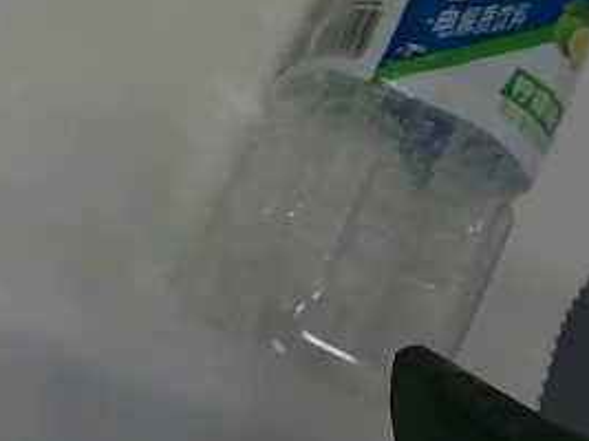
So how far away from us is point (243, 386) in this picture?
25.4 centimetres
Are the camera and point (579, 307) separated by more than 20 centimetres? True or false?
True
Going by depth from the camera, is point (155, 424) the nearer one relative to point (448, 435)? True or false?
False
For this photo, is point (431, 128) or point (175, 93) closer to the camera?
Point (431, 128)
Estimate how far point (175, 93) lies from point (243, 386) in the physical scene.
8.7 centimetres
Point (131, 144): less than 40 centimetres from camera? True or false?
True
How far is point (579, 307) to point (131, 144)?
15.8 centimetres
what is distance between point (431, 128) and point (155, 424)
11.1 centimetres
